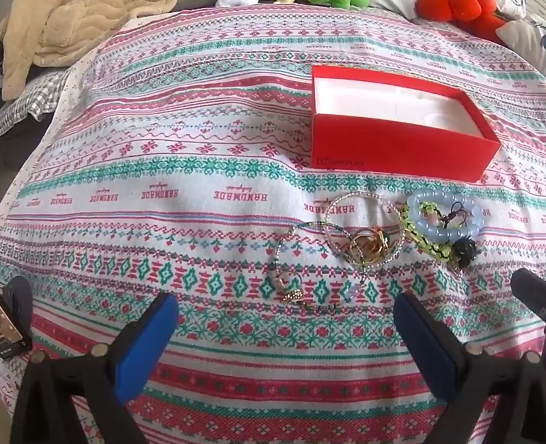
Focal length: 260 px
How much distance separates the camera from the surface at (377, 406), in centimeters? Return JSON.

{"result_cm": 10.8}

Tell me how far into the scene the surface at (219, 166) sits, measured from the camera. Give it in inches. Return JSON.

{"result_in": 7.8}

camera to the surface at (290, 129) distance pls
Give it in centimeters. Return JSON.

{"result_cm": 23.2}

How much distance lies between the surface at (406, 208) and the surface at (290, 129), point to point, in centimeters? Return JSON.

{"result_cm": 12.8}

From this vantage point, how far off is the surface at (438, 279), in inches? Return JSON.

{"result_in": 5.7}

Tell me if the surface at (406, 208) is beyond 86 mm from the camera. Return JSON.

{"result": true}

